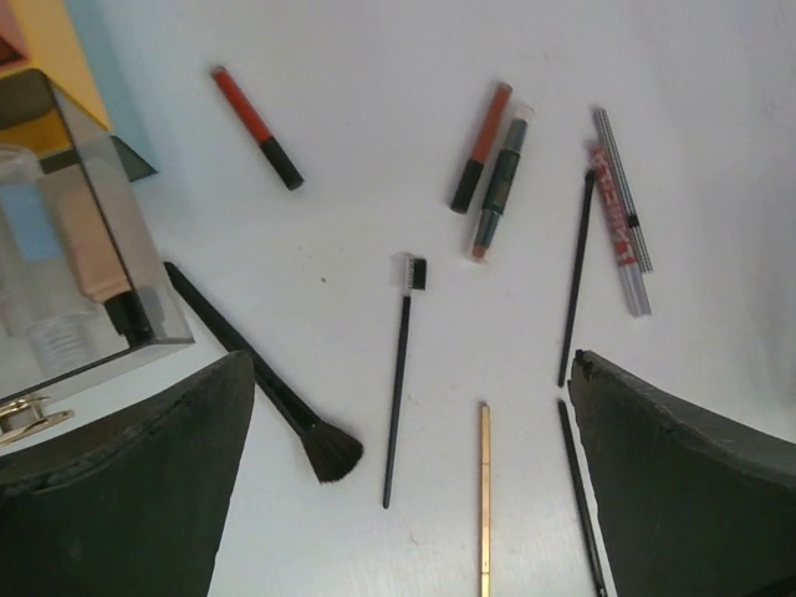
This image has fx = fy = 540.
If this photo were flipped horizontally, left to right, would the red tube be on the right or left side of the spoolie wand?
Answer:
right
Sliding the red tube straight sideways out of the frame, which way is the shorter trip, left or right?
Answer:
left
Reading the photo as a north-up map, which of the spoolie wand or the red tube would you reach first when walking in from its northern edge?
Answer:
the red tube
